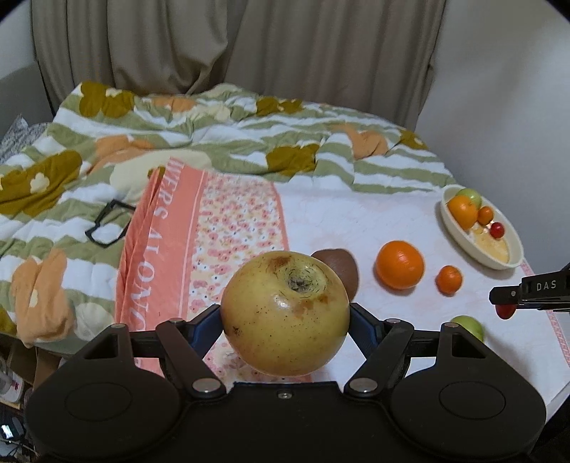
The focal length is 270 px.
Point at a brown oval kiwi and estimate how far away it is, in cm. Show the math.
Location: (341, 261)
Opposite edges: (326, 249), (358, 286)
Size in pixels = sqrt((358 - 326)**2 + (286 - 249)**2) = 49 px
Actual size ~ 4.9 cm
Distance = focal length * actual size / size in pixels = 270 * 4.9 / 49 = 27.0 cm
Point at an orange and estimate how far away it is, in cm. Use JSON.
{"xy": [400, 267], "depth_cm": 26.8}
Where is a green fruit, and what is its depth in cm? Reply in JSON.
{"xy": [467, 192], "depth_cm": 39.2}
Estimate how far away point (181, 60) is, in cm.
94.6
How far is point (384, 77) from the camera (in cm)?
121.8
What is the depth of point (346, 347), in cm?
23.8
